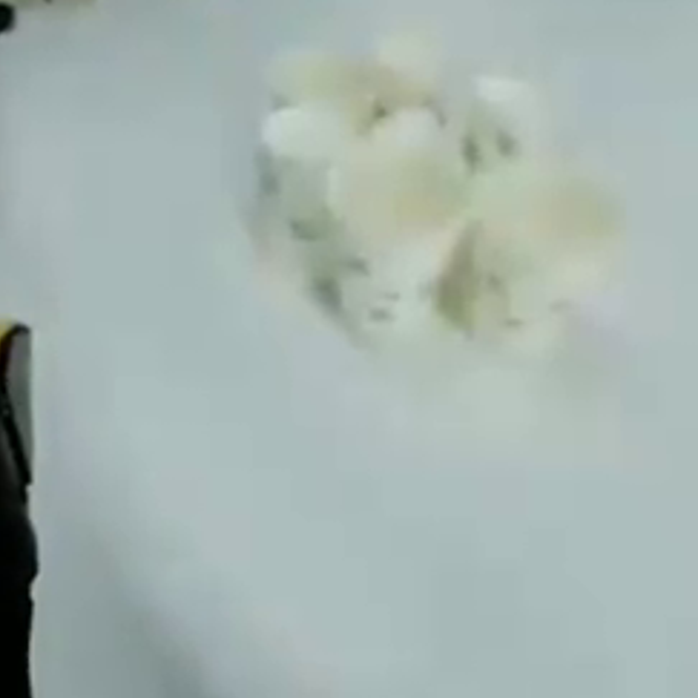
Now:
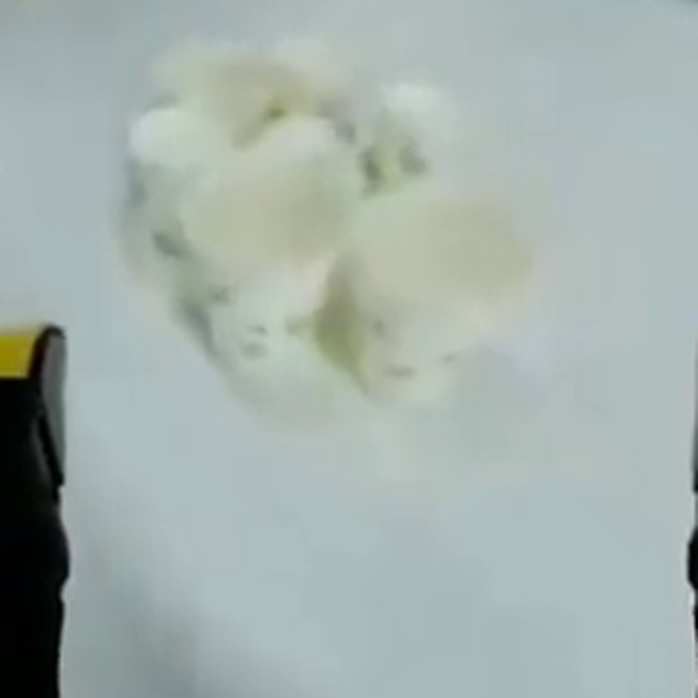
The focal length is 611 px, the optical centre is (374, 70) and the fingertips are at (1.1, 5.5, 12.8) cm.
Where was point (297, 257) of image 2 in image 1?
[425, 228]
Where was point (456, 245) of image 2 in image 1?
[559, 211]
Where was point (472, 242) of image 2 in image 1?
[571, 209]
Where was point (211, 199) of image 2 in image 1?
[342, 185]
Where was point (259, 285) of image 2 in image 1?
[394, 256]
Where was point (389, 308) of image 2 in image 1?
[503, 267]
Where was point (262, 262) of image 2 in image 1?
[395, 236]
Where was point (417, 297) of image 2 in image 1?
[528, 259]
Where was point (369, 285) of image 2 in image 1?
[486, 249]
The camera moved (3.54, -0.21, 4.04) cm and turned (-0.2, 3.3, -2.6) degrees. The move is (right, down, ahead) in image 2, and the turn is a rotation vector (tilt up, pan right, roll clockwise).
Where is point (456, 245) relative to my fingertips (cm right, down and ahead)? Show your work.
Same point in image 1: (559, 211)
Lens distortion: too large to triangulate
Depth ≈ 23.7 cm
Right of the camera ≈ 3.3 cm
Down from the camera ≈ 7.0 cm
From the fingertips = (right, down, depth) - fingertips = (3.3, 7.0, 23.7) - (1.1, 5.5, 12.8) = (2.2, 1.5, 10.9) cm
Between the fingers? no
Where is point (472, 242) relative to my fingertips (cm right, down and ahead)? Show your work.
Same point in image 1: (571, 209)
Lens distortion: too large to triangulate
Depth ≈ 24.0 cm
Right of the camera ≈ 4.0 cm
Down from the camera ≈ 7.0 cm
From the fingertips = (right, down, depth) - fingertips = (4.0, 7.0, 24.0) - (1.1, 5.5, 12.8) = (2.9, 1.5, 11.2) cm
Between the fingers? no
